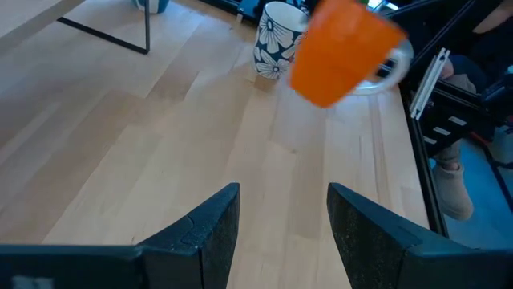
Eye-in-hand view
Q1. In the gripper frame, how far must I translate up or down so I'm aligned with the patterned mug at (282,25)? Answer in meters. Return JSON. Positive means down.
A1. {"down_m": -0.097}

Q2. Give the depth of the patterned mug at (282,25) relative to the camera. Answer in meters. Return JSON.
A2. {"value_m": 0.407}

